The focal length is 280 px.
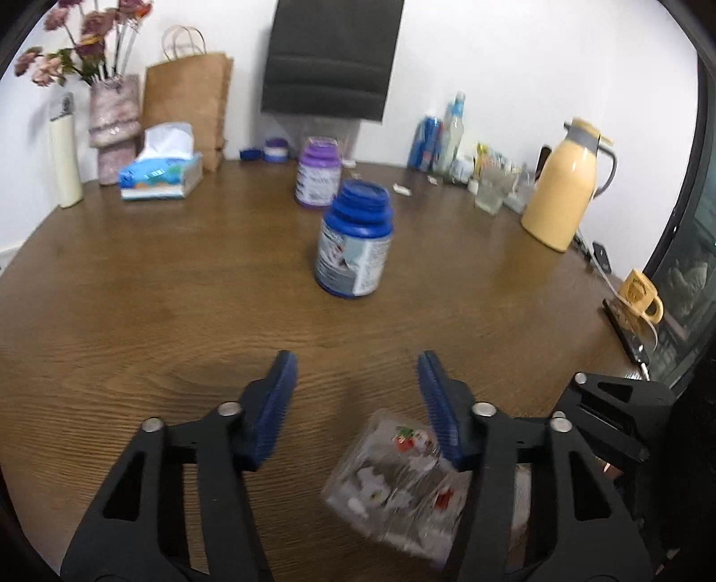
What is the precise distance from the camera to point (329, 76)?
425 mm

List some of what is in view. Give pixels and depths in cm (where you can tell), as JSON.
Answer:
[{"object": "brown table", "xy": [134, 291], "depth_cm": 20.8}, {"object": "blue-capped bottle", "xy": [353, 241], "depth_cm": 22.2}, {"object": "tissue box", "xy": [159, 172], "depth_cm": 33.0}, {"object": "cup", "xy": [398, 483]}, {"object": "purple jar", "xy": [319, 172], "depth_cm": 36.7}, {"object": "yellow jug", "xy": [566, 183], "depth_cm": 43.7}]

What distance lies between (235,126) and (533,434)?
0.713 meters

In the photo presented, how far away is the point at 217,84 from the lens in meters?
0.390

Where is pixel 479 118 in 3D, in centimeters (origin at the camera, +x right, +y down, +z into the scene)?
(40.3, -54.1, 71.3)

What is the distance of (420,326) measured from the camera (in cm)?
25.3

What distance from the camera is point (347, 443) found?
156mm

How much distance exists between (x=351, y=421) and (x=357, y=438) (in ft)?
0.044

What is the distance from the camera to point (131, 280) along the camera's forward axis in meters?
0.217

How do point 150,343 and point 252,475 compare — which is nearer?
point 252,475

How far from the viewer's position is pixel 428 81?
595 mm

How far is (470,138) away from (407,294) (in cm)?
75.2

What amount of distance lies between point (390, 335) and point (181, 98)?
59.2cm

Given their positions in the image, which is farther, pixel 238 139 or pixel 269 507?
pixel 238 139

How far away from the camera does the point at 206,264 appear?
0.261 metres

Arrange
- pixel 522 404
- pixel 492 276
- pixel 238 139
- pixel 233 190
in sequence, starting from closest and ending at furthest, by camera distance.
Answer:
pixel 522 404, pixel 492 276, pixel 233 190, pixel 238 139

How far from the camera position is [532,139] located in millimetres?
821

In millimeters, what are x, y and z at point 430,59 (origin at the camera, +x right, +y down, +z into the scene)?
(205, -619, 547)
